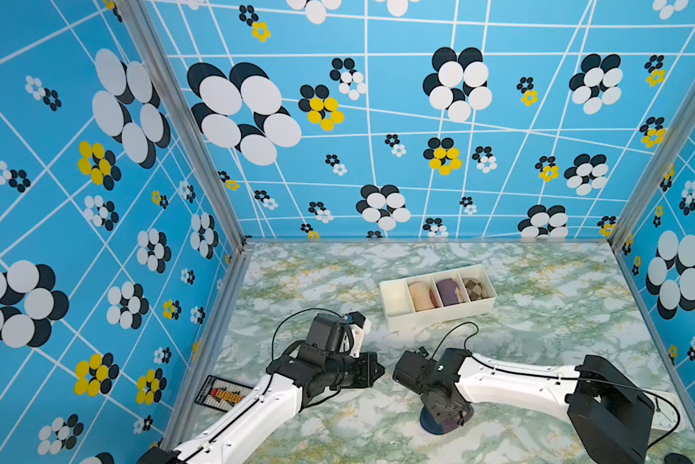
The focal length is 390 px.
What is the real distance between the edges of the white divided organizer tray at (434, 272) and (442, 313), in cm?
11.9
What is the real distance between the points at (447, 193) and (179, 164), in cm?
69.6
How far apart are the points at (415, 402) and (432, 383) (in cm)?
28.7
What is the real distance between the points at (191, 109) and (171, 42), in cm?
14.6
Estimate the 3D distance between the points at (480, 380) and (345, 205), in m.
0.747
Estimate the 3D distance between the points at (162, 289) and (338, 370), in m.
0.496
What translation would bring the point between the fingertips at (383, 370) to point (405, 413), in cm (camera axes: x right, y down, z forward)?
4.7, 10.9, 5.0
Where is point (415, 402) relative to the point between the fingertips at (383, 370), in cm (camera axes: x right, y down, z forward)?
7.1, 8.9, 6.3
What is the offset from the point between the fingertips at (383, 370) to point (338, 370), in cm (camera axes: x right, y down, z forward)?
-7.3, -3.1, -13.2
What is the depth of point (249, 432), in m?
0.494
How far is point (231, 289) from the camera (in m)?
1.144
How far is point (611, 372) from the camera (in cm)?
49.4
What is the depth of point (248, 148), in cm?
101.8
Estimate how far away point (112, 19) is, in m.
0.733
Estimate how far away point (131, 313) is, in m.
0.790
